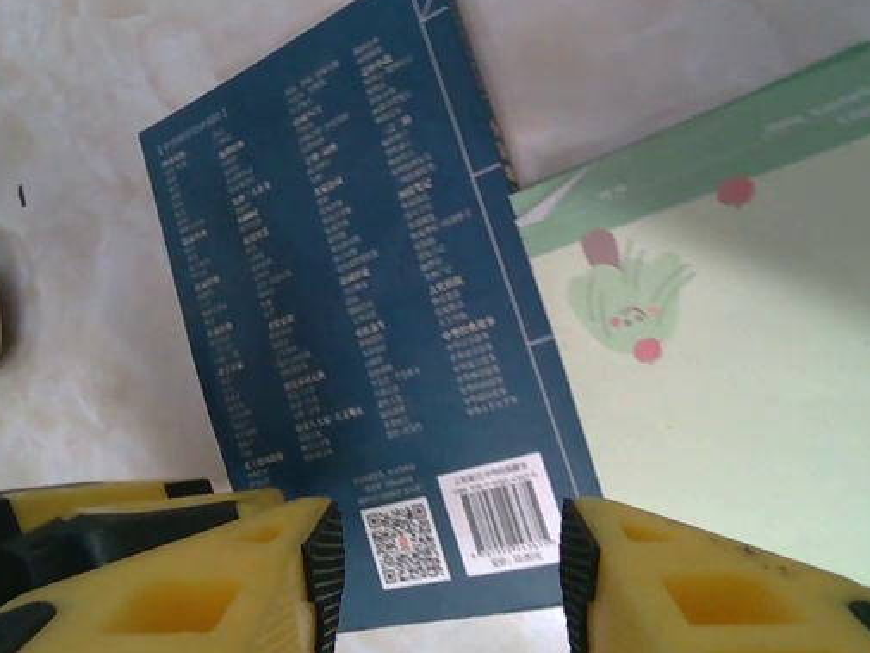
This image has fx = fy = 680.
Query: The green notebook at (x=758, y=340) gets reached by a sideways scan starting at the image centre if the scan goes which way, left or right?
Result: right
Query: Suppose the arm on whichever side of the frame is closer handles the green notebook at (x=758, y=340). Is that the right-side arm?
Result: yes
